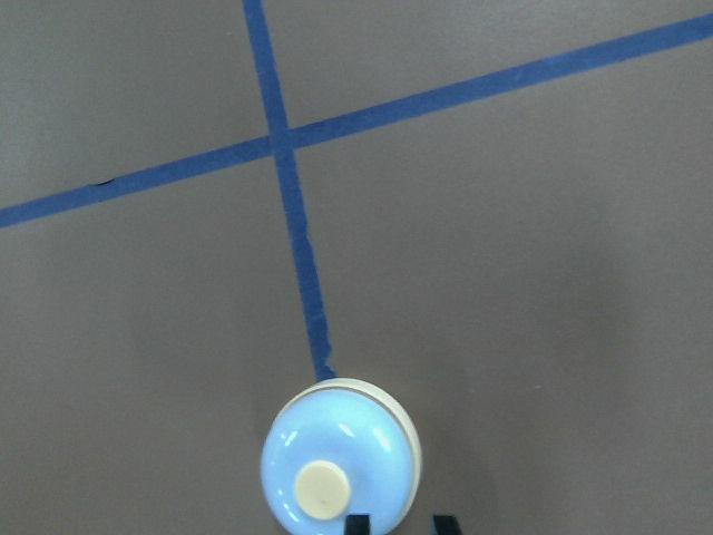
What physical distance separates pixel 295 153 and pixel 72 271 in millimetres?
125

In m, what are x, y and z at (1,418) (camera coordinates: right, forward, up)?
(-0.177, 0.254, -0.076)

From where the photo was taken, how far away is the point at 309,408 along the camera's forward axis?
19.2 cm

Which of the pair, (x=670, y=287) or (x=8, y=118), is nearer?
(x=670, y=287)

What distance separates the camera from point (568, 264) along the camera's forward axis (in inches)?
8.26

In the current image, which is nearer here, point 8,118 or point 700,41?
point 700,41

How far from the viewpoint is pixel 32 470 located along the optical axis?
0.819ft

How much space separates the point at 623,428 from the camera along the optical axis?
20.3cm

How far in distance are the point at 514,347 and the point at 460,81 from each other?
115mm

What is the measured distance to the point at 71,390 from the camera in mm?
248

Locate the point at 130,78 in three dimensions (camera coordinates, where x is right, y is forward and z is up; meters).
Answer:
(-0.110, 0.251, 0.091)

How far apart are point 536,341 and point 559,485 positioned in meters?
0.06

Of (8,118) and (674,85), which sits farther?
(8,118)

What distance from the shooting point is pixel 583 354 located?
0.21 metres

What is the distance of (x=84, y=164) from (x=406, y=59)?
6.44 inches

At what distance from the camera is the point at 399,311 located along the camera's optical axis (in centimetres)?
22.1

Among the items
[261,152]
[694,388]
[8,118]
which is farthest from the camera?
[8,118]

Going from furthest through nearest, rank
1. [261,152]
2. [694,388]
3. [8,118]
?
[8,118]
[261,152]
[694,388]

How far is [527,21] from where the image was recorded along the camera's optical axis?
0.22 metres

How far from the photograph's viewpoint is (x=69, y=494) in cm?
24.5

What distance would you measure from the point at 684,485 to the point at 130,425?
9.35 inches

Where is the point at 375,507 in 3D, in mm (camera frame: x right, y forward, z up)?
(7, 181, -85)

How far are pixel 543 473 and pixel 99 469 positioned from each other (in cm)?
20.1
